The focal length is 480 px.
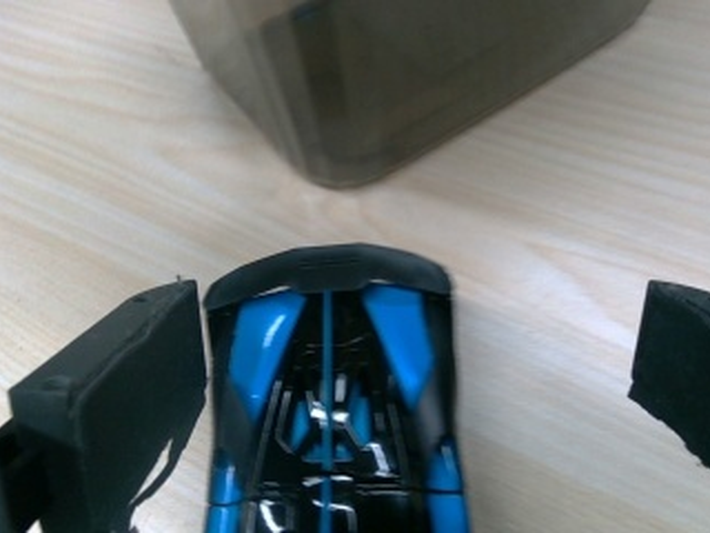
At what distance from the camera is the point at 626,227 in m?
0.173

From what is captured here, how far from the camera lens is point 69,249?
0.623ft

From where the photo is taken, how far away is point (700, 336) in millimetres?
74

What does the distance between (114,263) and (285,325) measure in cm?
9.4

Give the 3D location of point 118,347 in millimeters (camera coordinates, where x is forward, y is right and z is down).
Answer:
(67, -32, 11)

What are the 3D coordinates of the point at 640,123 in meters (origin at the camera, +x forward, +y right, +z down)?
(0.197, 0.121, -0.060)

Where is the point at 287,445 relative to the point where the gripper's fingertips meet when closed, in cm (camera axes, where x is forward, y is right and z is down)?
(0.2, -3.0, 3.3)

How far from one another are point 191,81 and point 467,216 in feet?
0.492

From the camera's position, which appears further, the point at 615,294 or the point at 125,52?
the point at 125,52

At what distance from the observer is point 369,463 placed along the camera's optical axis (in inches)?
4.33

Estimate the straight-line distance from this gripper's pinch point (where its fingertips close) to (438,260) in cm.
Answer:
6.4

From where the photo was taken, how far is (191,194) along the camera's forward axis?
0.199m

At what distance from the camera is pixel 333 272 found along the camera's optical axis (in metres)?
0.133

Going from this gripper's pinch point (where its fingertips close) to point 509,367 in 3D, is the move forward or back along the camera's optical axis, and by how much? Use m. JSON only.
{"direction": "forward", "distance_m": 0.040}

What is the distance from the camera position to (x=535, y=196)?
0.603ft

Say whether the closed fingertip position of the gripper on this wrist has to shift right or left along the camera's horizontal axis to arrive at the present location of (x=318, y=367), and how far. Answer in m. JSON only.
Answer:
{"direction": "left", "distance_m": 0.023}

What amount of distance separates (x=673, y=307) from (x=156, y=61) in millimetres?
252

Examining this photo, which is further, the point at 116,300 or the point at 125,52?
the point at 125,52

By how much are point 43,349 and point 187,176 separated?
8.4 cm

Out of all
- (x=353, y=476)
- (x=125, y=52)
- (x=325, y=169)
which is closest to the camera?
(x=353, y=476)

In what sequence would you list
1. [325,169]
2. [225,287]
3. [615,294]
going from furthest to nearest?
[325,169]
[615,294]
[225,287]

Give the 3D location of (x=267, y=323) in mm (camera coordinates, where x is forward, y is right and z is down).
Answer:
(128, -23, 15)

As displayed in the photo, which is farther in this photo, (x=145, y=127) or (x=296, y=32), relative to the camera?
(x=145, y=127)

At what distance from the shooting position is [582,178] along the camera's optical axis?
18.6 centimetres

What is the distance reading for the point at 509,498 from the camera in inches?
5.25

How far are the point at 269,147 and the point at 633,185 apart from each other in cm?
14.9

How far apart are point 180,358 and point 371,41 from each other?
0.104 m
